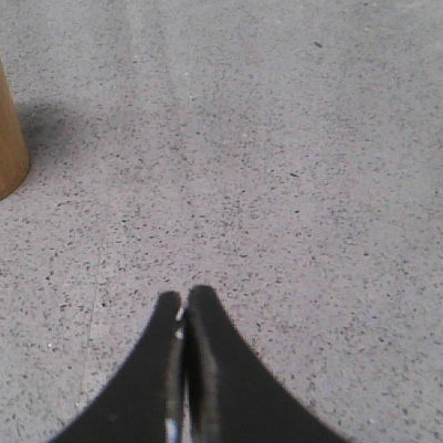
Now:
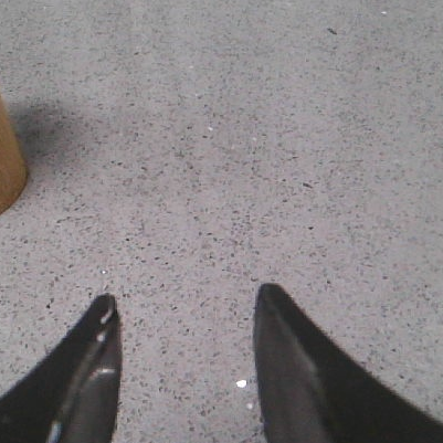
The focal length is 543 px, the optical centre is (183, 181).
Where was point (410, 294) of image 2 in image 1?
[390, 268]
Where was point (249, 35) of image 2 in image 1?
[240, 48]
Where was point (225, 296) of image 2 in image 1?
[216, 270]
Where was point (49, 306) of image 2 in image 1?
[48, 278]
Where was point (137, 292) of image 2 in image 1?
[132, 266]
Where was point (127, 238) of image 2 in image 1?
[124, 219]
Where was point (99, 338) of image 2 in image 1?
on the gripper
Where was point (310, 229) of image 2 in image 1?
[297, 212]
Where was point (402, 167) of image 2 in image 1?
[383, 160]
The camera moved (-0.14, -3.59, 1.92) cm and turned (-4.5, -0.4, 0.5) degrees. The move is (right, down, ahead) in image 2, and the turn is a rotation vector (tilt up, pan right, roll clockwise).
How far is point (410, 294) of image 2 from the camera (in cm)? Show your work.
Match in image 1: (390, 268)
Lens distortion: small
With the camera's turn undone = (390, 268) rotated by (4.5, 0.4, -0.5) degrees = (393, 223)
Parallax in y = 223 - 294 = -71 px
Pixels from centre = 223 - 181 = 42 px
Depth = (focal length * move down - pixels from centre * move ahead) / parallax = (543 * (-3.59) - 42 * 1.92) / (-71) = (-1949.37 - 80.64) / (-71) = -2030.01 / (-71) = 28.6 cm
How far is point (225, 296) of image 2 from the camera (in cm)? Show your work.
Match in image 1: (216, 270)
Lens distortion: small
With the camera's turn undone = (216, 270) rotated by (4.5, 0.4, -0.5) degrees = (220, 226)
Parallax in y = 226 - 296 = -70 px
Pixels from centre = 226 - 181 = 45 px
Depth = (focal length * move down - pixels from centre * move ahead) / parallax = (543 * (-3.59) - 45 * 1.92) / (-70) = (-1949.37 - 86.4) / (-70) = -2035.77 / (-70) = 29.1 cm
